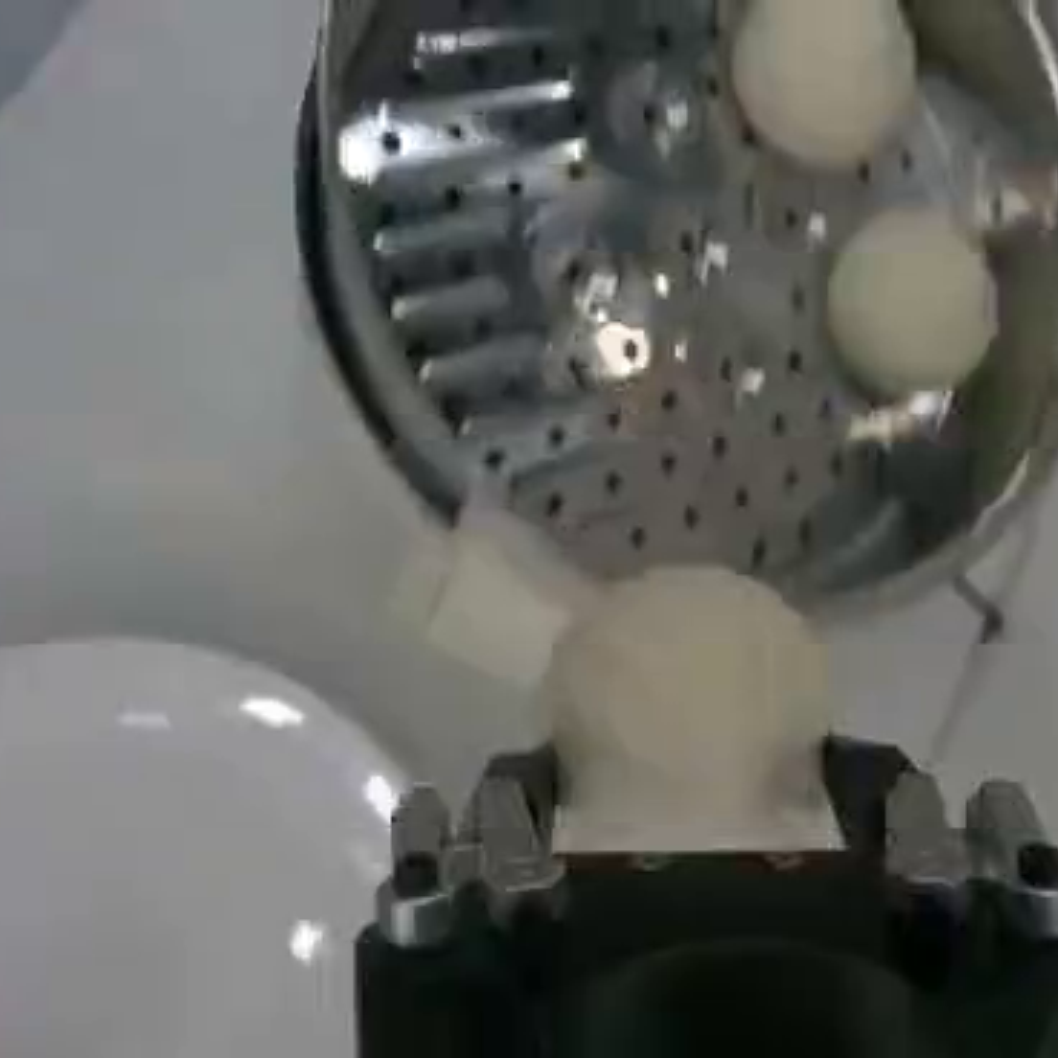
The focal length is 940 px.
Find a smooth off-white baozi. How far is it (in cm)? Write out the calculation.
Location: (826, 64)
Opposite edges: (734, 84), (915, 84)
Span in pixels = 915 - 734 = 181 px
Real span: about 7.1 cm
Depth = focal length * real span / span in pixels = 940 * 7.1 / 181 = 36.9 cm
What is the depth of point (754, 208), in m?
0.381
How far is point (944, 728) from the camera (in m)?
0.590
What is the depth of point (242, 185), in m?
0.448
